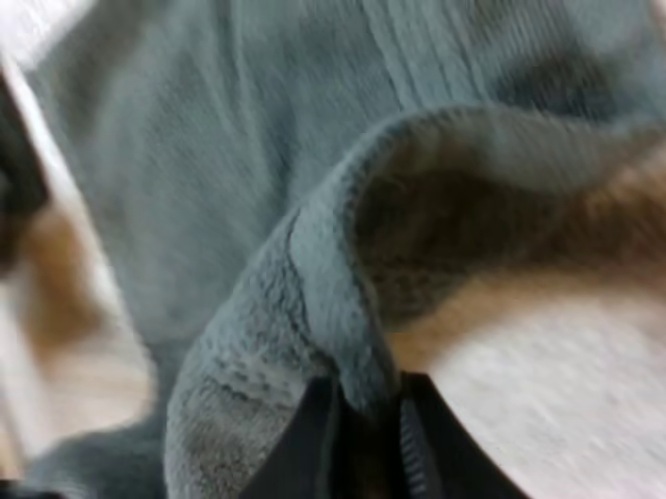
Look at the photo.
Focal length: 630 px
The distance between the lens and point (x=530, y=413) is 8.1 inches.
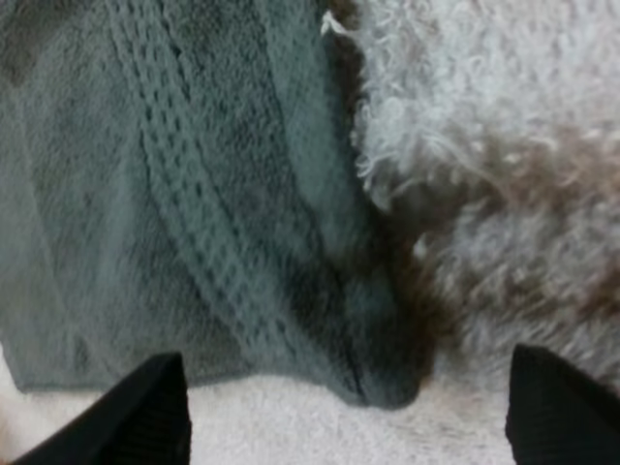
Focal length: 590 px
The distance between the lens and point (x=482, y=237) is 4.8 inches.
